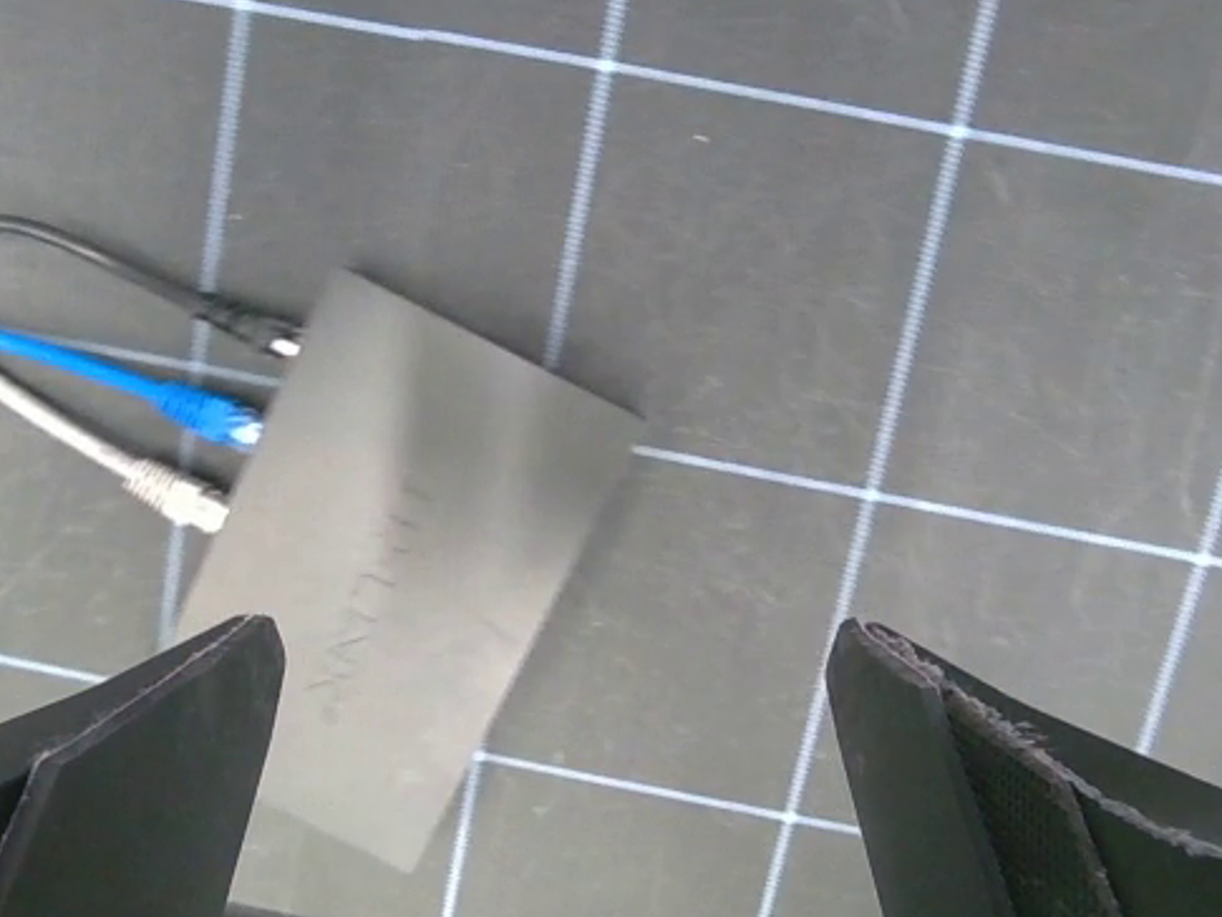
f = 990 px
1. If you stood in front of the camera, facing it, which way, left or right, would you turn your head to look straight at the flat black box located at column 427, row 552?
right
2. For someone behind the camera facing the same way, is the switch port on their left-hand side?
yes
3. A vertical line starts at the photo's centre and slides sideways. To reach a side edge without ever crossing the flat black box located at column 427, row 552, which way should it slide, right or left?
right
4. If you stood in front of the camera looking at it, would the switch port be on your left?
no
